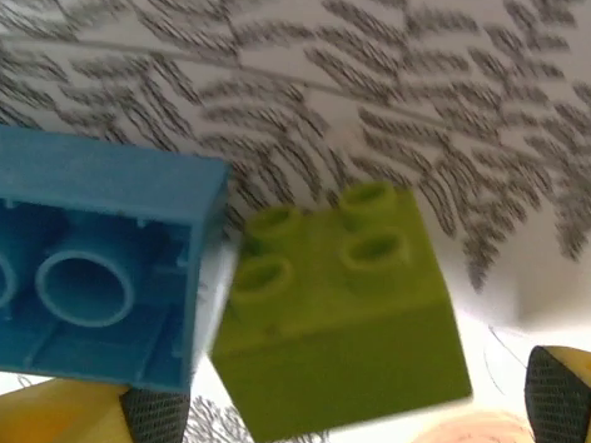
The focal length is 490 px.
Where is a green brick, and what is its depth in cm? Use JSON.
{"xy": [337, 310], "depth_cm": 6.1}
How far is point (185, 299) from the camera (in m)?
0.066
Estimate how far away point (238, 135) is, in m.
0.082
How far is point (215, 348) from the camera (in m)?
0.062
